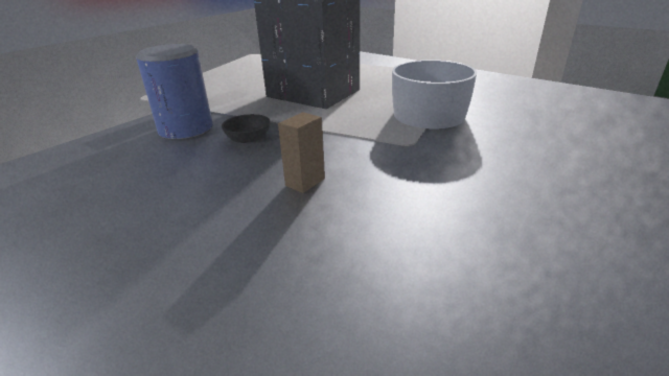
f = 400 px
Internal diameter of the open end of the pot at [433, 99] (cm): 10.6 centimetres
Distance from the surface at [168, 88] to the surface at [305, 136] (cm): 21.8 centimetres
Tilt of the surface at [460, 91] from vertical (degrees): 2 degrees
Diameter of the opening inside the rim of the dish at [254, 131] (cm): 5.8 centimetres
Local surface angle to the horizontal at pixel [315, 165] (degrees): 90 degrees
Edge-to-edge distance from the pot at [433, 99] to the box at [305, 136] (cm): 16.9 centimetres
